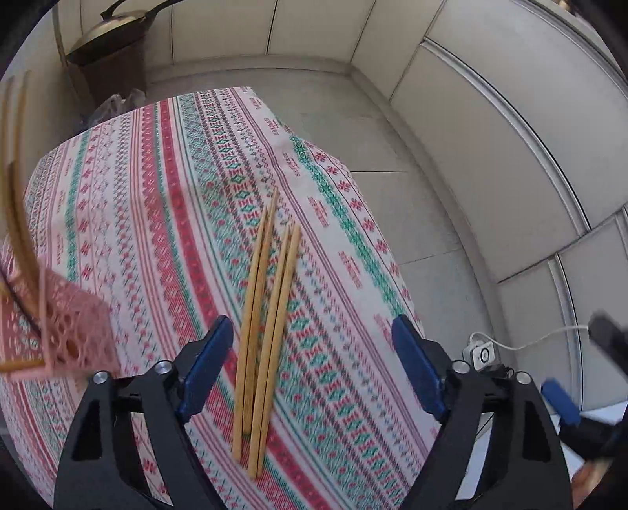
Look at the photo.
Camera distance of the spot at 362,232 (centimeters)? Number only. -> 26.1
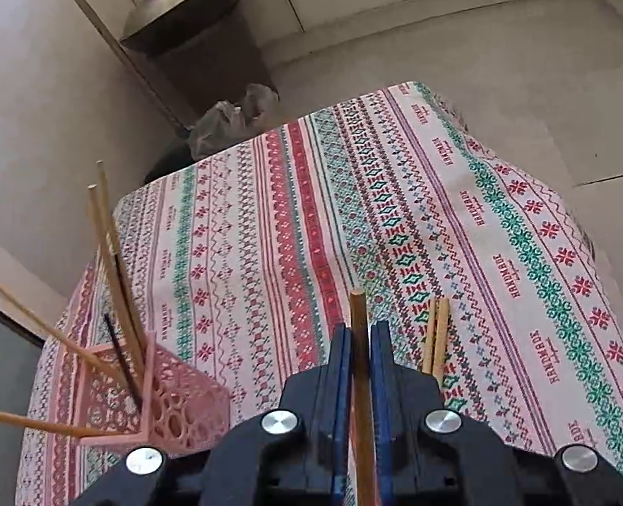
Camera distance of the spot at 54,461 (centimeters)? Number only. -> 38.3
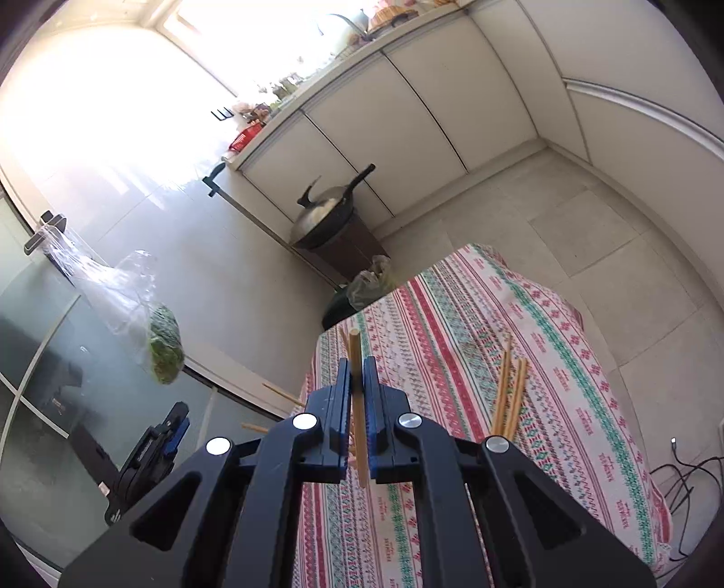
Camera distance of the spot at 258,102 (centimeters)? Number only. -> 133.5
